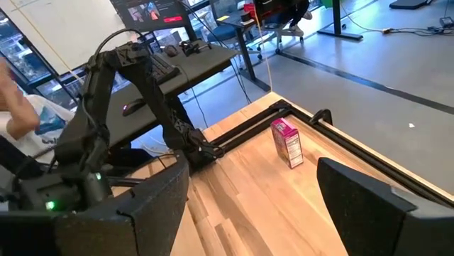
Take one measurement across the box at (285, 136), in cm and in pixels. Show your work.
Actual size: about 14.2 cm
Endpoints: (281, 118), (294, 167)
Apparent size = sqrt((294 - 281)^2 + (167 - 118)^2) = 51 px
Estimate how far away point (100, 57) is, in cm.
46.3
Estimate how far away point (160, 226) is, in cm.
7.5
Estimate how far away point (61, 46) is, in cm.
266.5
